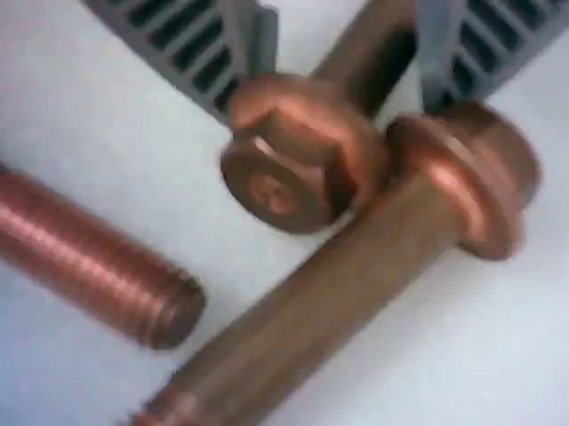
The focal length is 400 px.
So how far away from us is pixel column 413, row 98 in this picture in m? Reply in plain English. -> 0.127 meters.
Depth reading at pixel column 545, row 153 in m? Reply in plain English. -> About 0.134 meters.
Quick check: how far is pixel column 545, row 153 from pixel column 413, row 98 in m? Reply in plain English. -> 0.049 meters or so.
